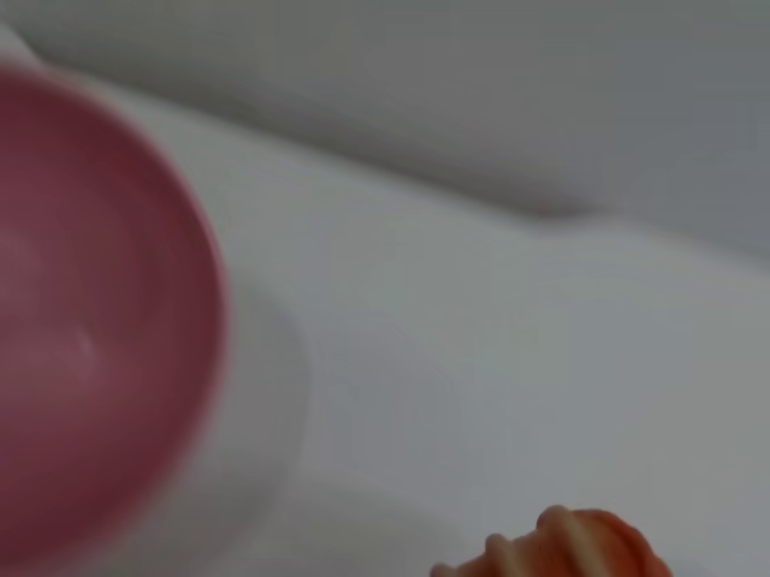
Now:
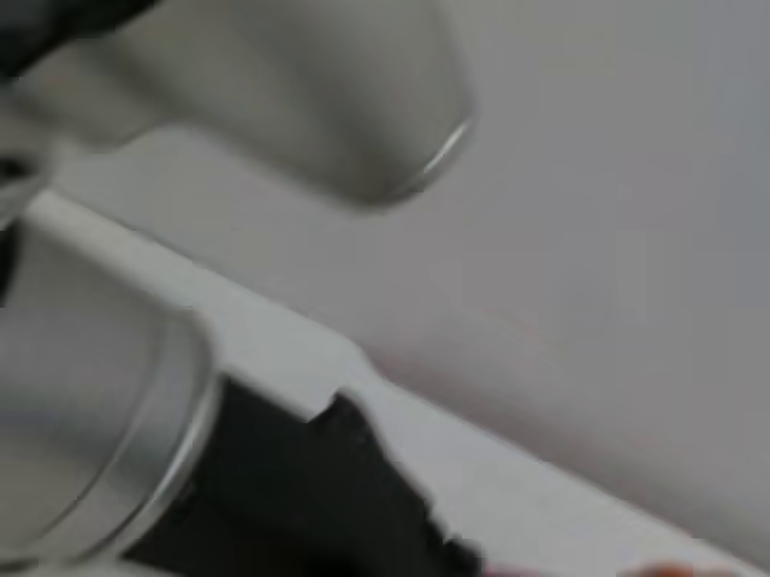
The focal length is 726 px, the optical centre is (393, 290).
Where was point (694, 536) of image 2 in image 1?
[421, 174]
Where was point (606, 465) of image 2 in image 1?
[327, 119]
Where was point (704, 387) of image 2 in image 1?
[393, 0]
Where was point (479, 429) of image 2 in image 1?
[192, 106]
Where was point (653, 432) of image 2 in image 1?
[359, 67]
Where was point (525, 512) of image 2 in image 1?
[245, 179]
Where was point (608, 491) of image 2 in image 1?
[336, 147]
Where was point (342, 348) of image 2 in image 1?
[14, 40]
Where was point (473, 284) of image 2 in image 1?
out of view
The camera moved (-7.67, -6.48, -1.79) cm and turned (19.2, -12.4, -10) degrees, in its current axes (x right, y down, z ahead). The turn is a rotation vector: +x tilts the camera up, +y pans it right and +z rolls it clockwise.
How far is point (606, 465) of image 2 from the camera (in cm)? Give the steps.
In image 1: (327, 119)
Lens distortion: small
Corrected for the turn = (327, 119) rotated by (-19.2, 12.4, 10) degrees = (494, 370)
Disparity in x = 494 - 606 = -112 px
Pixels from centre = 494 - 393 = 101 px
Depth = (focal length * move right - pixels from centre * move ahead) / disparity = (726 * (-7.67) - 101 * (-1.79)) / (-112) = (-5568.42 - (-180.79)) / (-112) = -5387.63 / (-112) = 48.1 cm
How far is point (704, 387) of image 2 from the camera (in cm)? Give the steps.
In image 1: (393, 0)
Lens distortion: small
Corrected for the turn = (393, 0) rotated by (-19.2, 12.4, 10) degrees = (576, 270)
Disparity in x = 576 - 704 = -128 px
Pixels from centre = 576 - 393 = 183 px
Depth = (focal length * move right - pixels from centre * move ahead) / disparity = (726 * (-7.67) - 183 * (-1.79)) / (-128) = (-5568.42 - (-327.57)) / (-128) = -5240.85 / (-128) = 40.9 cm
